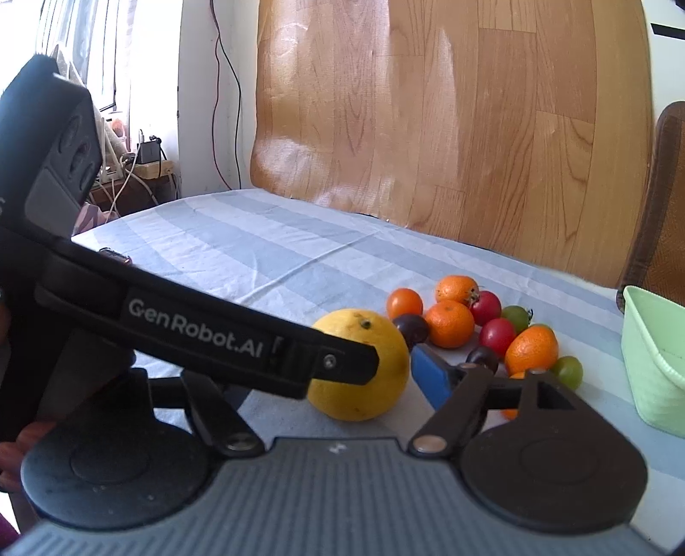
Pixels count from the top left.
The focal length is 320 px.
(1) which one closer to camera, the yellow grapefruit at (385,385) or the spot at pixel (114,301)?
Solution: spot at pixel (114,301)
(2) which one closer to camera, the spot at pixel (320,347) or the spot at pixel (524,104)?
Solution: spot at pixel (320,347)
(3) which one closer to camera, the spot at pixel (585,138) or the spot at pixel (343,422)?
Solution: spot at pixel (343,422)
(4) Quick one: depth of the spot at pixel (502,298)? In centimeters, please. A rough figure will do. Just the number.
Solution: 30
